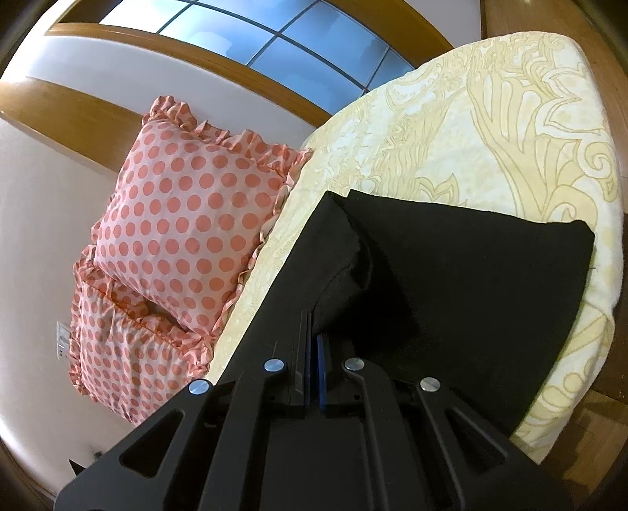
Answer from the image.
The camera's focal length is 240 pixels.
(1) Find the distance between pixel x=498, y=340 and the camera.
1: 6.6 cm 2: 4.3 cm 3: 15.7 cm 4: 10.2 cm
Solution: 1
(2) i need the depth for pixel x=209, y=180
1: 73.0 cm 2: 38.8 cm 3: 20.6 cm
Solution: 2
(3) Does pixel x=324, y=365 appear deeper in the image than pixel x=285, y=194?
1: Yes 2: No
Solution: 2
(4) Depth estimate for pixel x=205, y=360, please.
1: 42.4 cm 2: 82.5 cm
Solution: 1
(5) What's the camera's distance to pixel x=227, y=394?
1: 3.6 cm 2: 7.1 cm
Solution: 2
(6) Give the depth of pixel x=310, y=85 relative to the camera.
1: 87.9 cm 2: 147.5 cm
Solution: 1
